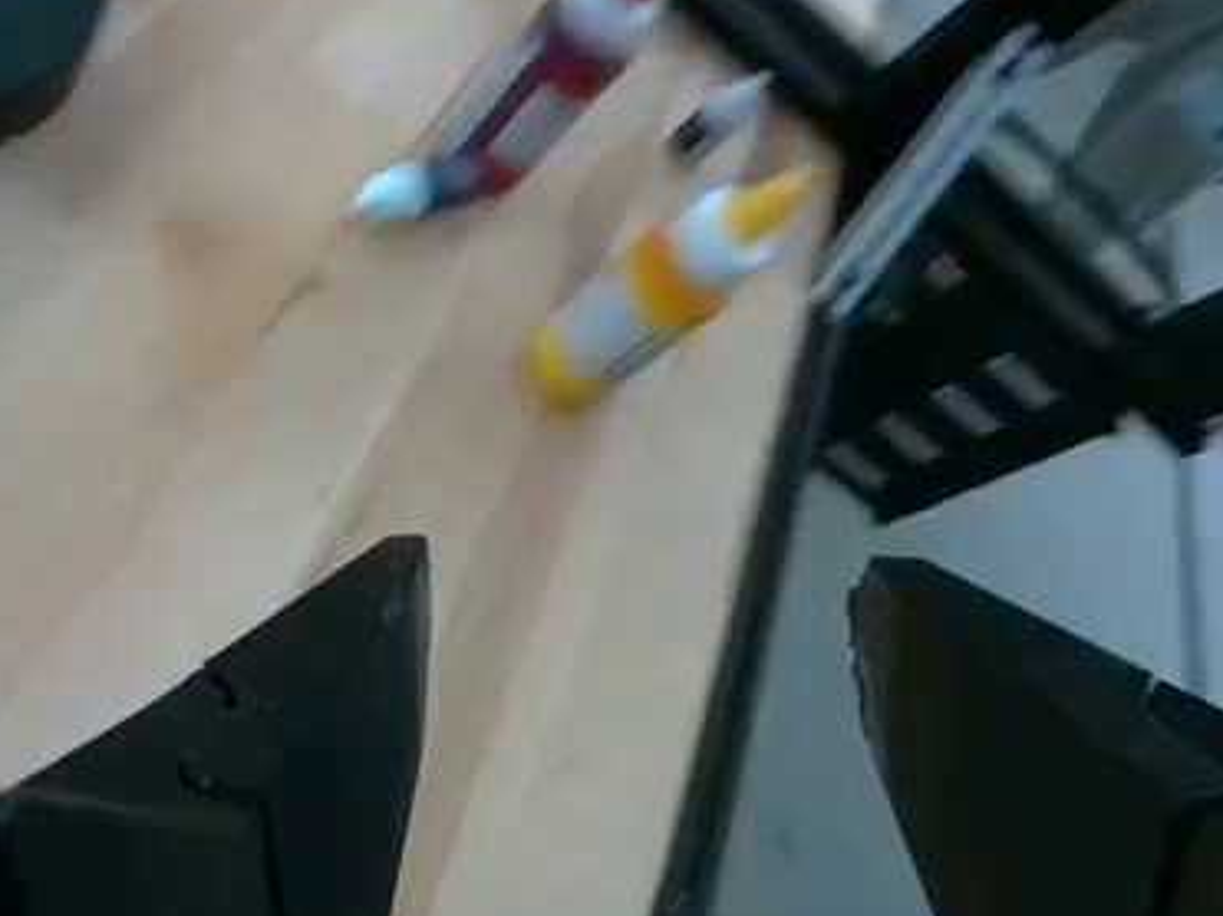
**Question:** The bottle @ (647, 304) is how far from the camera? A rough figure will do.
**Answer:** 33 centimeters

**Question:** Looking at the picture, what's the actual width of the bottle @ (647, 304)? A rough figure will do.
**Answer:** 3 centimeters

